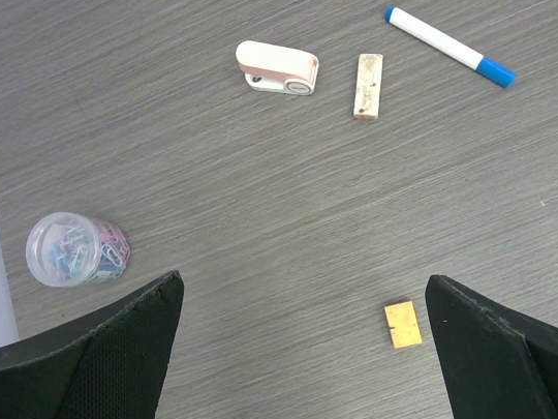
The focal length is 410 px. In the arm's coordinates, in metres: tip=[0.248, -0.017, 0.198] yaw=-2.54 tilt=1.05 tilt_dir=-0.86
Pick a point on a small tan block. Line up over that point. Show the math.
Small tan block: at (402, 320)
Going straight down, the gripper lands at: (351, 288)
Error right in the image ≈ 0.039 m
Error up in the image ≈ -0.024 m
Image right, in the arm's axes = (cos(yaw), sin(yaw)) = (cos(-2.54), sin(-2.54)) = (-0.824, -0.566)
Image up, in the arm's axes = (-sin(yaw), cos(yaw)) = (0.566, -0.824)
Move = error right × image right + error up × image up = 0.039 × (-0.824, -0.566) + (-0.024) × (0.566, -0.824) = (-0.046, -0.002) m
Target = tip + move = (0.248, -0.017) + (-0.046, -0.002) = (0.202, -0.019) m
Distance to move = √((-0.046)² + (-0.002)²) = 0.046 m
Lined up already (within 0.02 m)? 0.046 ≥ 0.02, so no
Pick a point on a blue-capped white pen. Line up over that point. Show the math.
Blue-capped white pen: at (400, 18)
Going straight down, the gripper lands at: (351, 288)
Error right in the image ≈ 0.047 m
Error up in the image ≈ 0.226 m
Image right, in the arm's axes = (cos(yaw), sin(yaw)) = (cos(-2.54), sin(-2.54)) = (-0.824, -0.566)
Image up, in the arm's axes = (-sin(yaw), cos(yaw)) = (0.566, -0.824)
Move = error right × image right + error up × image up = 0.047 × (-0.824, -0.566) + 0.226 × (0.566, -0.824) = (0.089, -0.213) m
Target = tip + move = (0.248, -0.017) + (0.089, -0.213) = (0.337, -0.230) m
Distance to move = √(0.089² + (-0.213)²) = 0.231 m
Lined up already (within 0.02 m)? 0.231 ≥ 0.02, so no
